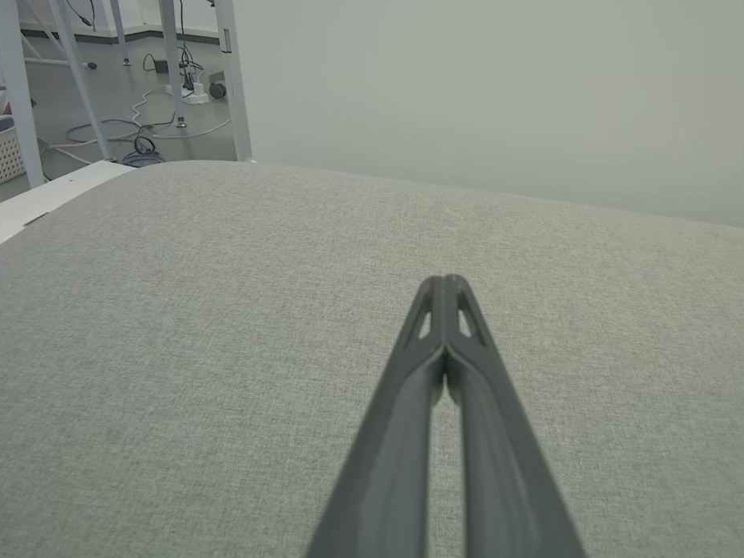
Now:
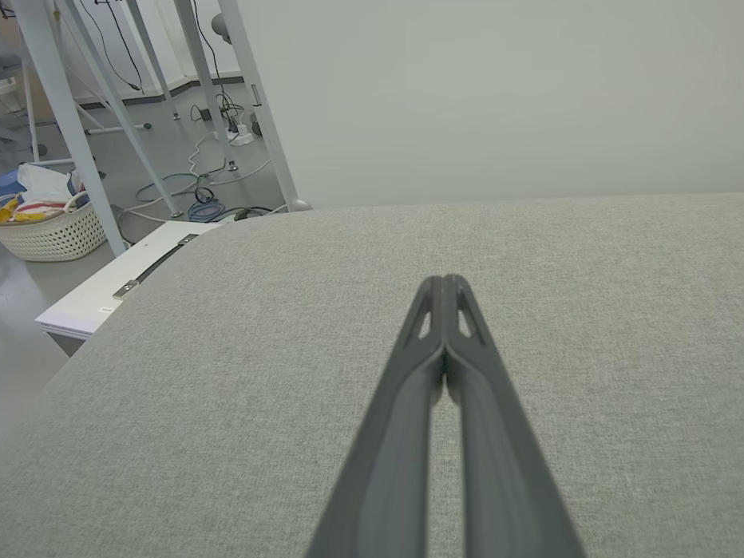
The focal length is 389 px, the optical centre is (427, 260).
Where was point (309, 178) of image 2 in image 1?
[268, 139]
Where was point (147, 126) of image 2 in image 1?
[91, 66]
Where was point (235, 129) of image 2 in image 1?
[190, 87]
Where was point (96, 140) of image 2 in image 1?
[32, 69]
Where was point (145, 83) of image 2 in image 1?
[99, 21]
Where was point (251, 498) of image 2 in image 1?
[166, 416]
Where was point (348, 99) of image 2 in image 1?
[324, 65]
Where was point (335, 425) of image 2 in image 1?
[271, 355]
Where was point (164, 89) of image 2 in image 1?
[119, 32]
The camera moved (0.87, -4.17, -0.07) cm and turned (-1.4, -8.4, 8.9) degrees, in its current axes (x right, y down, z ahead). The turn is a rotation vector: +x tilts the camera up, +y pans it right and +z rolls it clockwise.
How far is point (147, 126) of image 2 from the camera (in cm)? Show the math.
In image 1: (91, 66)
Lens distortion: too large to triangulate
Depth by eye ≈ 216.6 cm
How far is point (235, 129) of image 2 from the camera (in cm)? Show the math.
In image 1: (190, 87)
Lens distortion: small
Corrected for the turn = (190, 87) rotated by (1.4, 8.4, -8.9) degrees = (238, 122)
Disparity in y = 122 - 129 = -7 px, too small to triangulate
Depth by eye ≈ 185.8 cm
